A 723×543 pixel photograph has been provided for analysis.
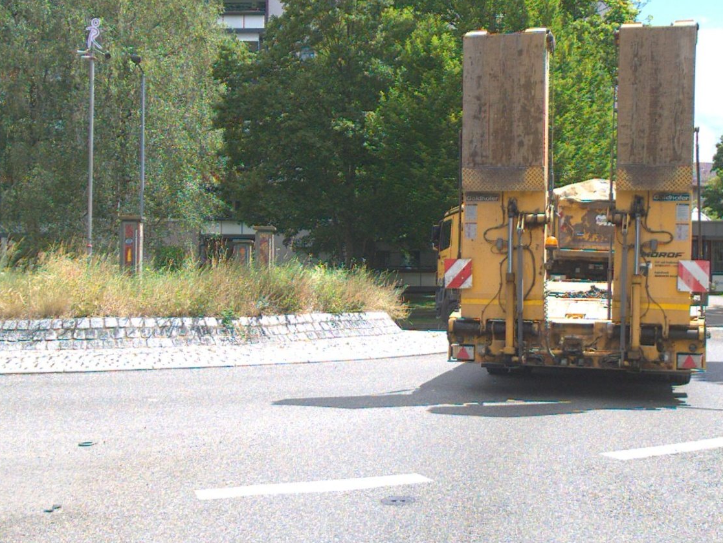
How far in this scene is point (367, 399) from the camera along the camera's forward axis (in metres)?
9.96

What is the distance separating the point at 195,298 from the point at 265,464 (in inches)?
328

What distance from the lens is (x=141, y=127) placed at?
122 feet

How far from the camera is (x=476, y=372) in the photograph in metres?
12.4

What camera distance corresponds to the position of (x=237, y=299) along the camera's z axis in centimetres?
1551

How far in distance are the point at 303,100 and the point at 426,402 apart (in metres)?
27.4

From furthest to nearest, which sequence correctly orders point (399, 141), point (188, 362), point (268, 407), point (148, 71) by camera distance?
point (148, 71) → point (399, 141) → point (188, 362) → point (268, 407)

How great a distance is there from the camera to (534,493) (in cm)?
623

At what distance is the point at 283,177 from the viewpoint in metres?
36.9

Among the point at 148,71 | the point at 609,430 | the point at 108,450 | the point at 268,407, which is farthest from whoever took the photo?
the point at 148,71

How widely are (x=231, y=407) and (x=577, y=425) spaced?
3094mm

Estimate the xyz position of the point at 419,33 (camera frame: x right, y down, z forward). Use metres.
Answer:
(1.78, -6.94, 31.91)

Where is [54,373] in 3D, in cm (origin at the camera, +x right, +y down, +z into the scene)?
(-350, 111, 1190)

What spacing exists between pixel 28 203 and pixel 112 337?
25.0 meters

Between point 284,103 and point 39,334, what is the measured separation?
22056 mm

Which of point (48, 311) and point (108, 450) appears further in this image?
point (48, 311)

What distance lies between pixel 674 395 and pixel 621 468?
3584mm

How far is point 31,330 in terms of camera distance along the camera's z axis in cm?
1404

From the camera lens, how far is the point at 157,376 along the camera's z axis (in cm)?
1169

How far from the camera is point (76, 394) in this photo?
34.1 ft

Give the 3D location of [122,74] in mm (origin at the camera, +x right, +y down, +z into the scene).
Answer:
(-9324, -7309, 40572)

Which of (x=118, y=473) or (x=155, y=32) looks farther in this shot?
(x=155, y=32)

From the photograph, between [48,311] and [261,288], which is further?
[261,288]
